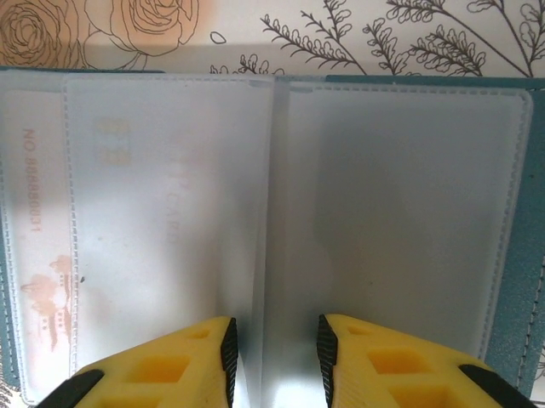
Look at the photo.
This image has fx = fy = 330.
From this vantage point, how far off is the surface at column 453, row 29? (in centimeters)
7.9 cm

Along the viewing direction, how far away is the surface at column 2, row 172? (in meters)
0.091 m

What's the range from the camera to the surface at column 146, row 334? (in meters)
0.093 m

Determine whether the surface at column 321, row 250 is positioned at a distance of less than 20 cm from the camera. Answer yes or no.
yes

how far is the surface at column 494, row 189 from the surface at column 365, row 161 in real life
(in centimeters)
2.9 cm

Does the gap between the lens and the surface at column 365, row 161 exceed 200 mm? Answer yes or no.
no

